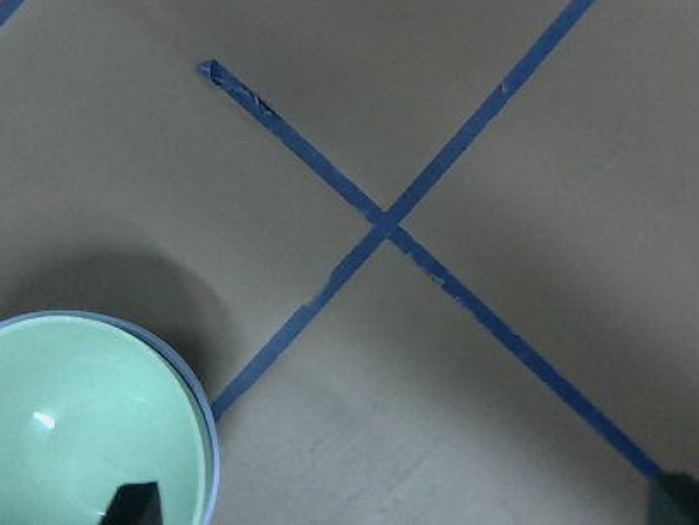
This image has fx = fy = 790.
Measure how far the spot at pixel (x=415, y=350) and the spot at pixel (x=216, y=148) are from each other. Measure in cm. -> 16.2 cm
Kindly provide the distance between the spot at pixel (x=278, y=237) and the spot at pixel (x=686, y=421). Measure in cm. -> 26.2 cm
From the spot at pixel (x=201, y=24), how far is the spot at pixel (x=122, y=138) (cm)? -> 7.7 cm
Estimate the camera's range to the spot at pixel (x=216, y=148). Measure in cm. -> 44.1 cm
